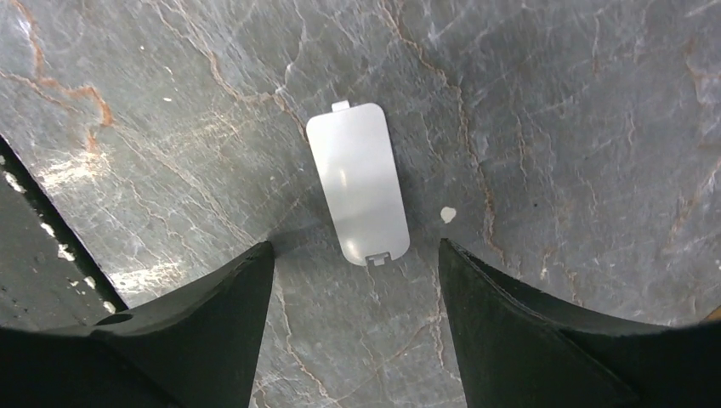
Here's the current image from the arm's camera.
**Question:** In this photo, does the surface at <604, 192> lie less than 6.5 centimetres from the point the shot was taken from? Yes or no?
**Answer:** no

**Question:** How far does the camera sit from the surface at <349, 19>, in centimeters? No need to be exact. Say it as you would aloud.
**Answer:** eleven centimetres

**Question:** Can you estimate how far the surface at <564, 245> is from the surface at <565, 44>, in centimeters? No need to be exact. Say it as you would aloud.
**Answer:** eight centimetres

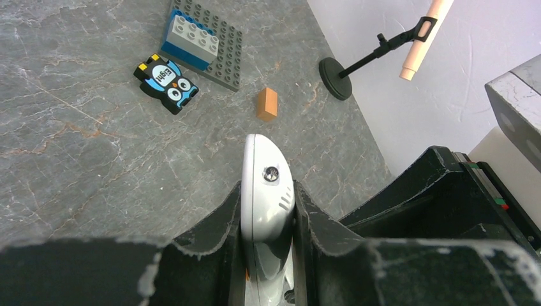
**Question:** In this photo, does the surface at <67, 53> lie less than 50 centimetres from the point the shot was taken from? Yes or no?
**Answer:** yes

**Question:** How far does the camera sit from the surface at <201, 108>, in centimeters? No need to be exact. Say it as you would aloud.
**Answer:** thirty-nine centimetres

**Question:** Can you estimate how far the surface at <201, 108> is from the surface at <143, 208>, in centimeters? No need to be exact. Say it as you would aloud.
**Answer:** sixteen centimetres

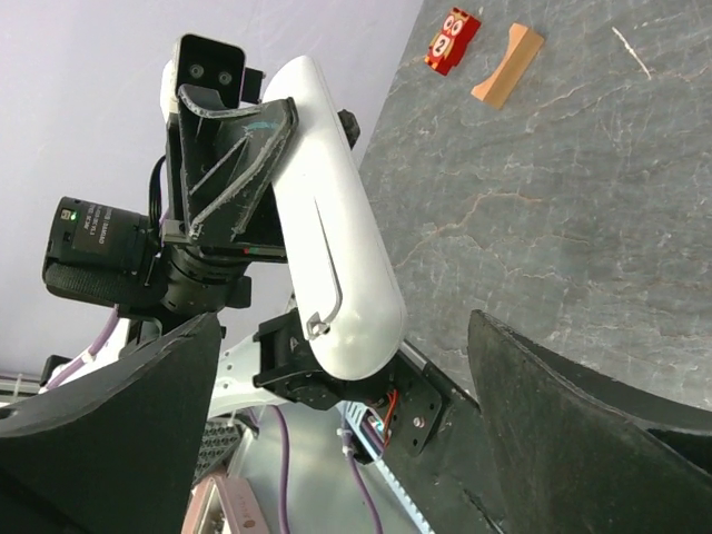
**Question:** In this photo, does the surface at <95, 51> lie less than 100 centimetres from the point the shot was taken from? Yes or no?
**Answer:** yes

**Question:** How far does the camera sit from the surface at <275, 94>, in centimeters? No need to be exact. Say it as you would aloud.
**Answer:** twenty-two centimetres

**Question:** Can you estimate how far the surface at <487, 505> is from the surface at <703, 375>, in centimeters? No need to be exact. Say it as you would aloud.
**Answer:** nineteen centimetres

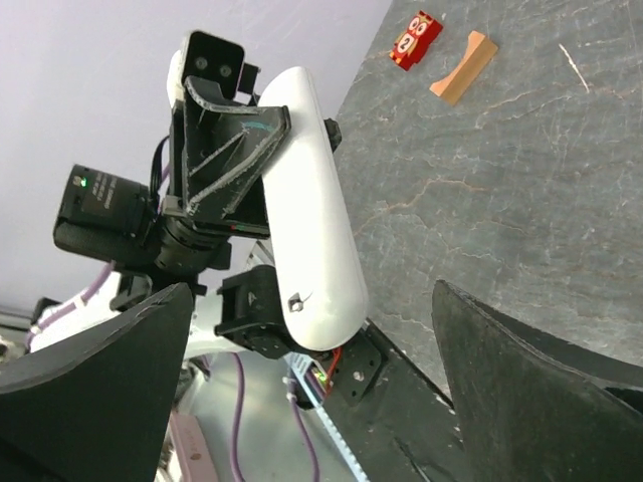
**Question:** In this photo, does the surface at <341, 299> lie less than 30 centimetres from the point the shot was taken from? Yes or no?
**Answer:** yes

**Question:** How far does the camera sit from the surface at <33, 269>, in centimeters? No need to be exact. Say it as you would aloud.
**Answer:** sixty-five centimetres

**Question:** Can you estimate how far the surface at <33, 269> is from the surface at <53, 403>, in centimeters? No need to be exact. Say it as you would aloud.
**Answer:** seventy centimetres

